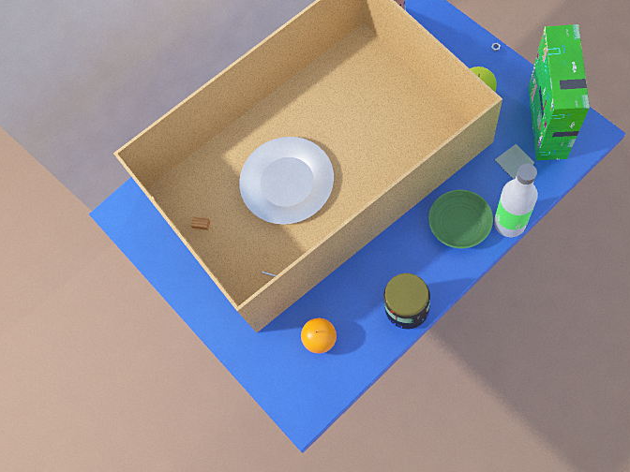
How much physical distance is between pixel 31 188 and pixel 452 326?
4.371ft

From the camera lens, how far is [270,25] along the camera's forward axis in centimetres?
200.2

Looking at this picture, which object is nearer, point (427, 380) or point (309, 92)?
point (309, 92)

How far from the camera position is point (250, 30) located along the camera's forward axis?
195.3 cm

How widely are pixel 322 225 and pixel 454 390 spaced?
0.71 meters

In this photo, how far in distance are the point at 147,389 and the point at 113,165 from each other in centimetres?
61.4

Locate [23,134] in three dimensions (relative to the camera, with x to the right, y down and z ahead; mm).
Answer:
(-634, -221, 1616)

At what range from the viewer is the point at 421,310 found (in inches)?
51.32

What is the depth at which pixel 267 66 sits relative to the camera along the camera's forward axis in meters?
1.51

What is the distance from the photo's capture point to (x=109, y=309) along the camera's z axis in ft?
6.98

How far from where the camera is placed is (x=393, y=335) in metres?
1.39

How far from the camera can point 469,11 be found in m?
2.31

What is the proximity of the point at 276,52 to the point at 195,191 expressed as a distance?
32.5 cm

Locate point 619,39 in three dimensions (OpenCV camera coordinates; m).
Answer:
(0.892, -0.576, 2.219)

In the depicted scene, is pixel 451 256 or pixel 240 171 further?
pixel 240 171

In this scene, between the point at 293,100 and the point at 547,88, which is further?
the point at 293,100

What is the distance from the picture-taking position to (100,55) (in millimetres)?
1620
